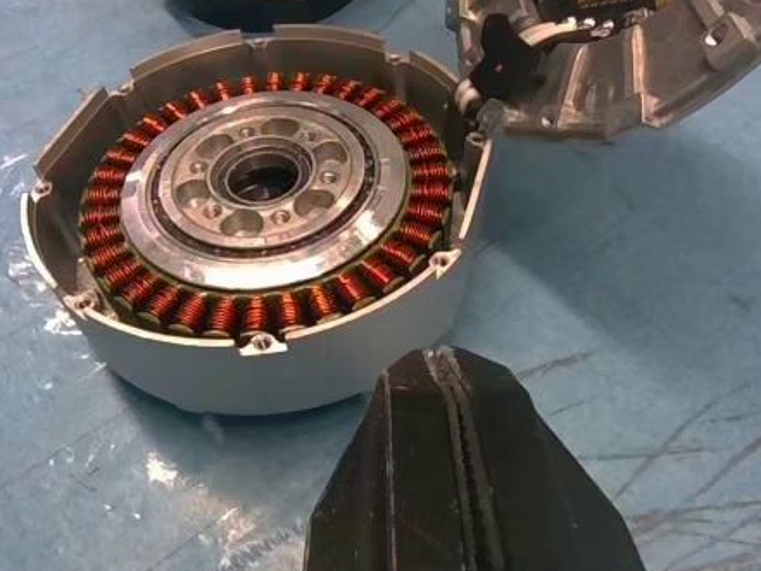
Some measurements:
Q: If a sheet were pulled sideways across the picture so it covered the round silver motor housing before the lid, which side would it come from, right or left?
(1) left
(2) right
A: 1
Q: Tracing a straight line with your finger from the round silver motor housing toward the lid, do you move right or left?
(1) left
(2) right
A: 2
